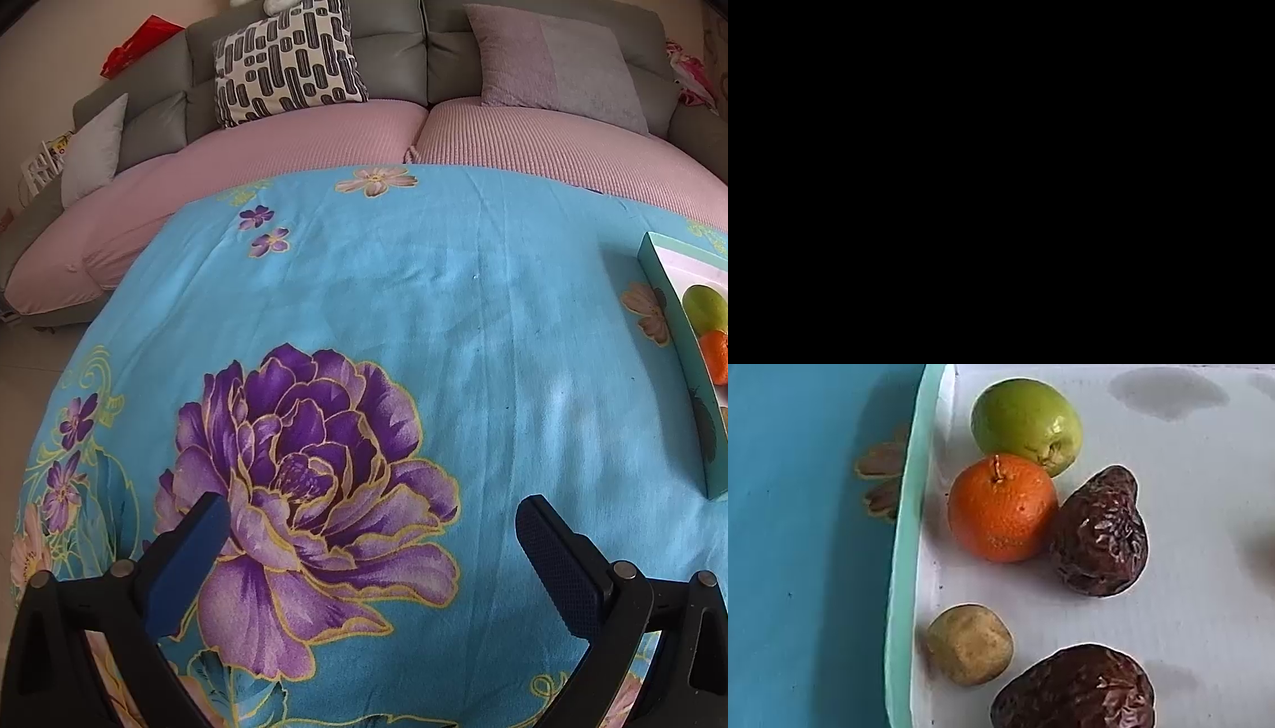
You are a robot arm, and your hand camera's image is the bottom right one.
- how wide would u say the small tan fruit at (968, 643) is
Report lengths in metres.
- Approximately 0.025 metres.
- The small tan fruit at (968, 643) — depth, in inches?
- Approximately 6.5 inches.
